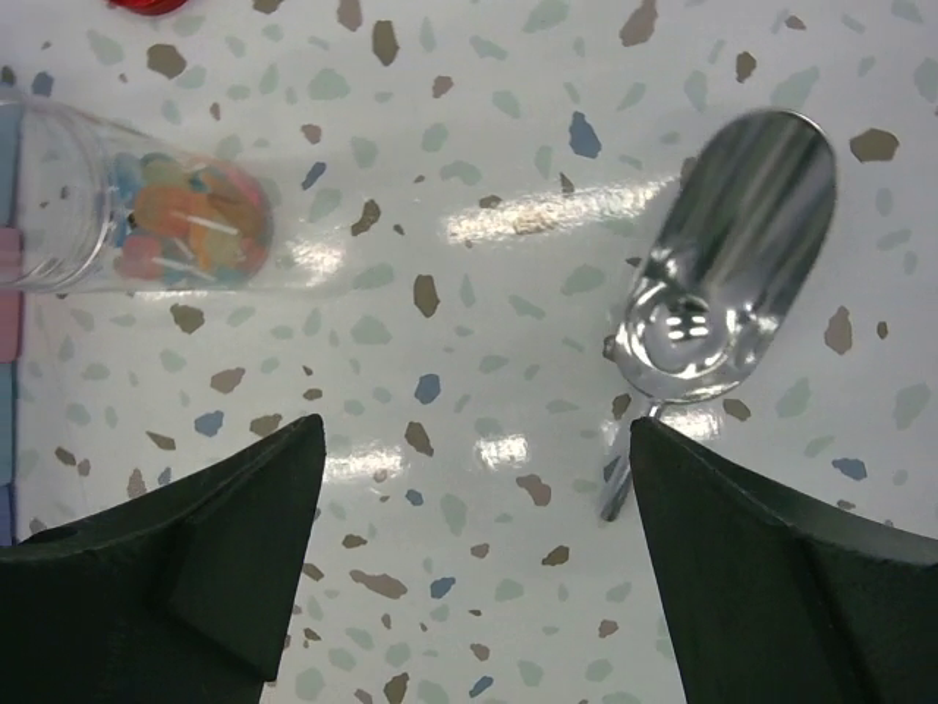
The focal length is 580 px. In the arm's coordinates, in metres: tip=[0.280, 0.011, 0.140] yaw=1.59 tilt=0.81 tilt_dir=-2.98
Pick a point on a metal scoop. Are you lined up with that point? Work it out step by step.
Metal scoop: at (727, 264)
Where the gripper would land if lowered vertically: (519, 378)
Error right in the image ≈ 0.089 m
Error up in the image ≈ 0.051 m
Image right, in the arm's axes = (cos(yaw), sin(yaw)) = (cos(1.59), sin(1.59)) = (-0.019, 1.000)
Image up, in the arm's axes = (-sin(yaw), cos(yaw)) = (-1.000, -0.019)
Move = error right · image right + error up · image up = 0.089 · (-0.019, 1.000) + 0.051 · (-1.000, -0.019) = (-0.053, 0.088) m
New position = tip + move = (0.280, 0.011) + (-0.053, 0.088) = (0.227, 0.099) m
Distance to move = √((-0.053)² + 0.088²) = 0.103 m
Lined up (within 0.02 m)? 0.103 ≥ 0.02, so no
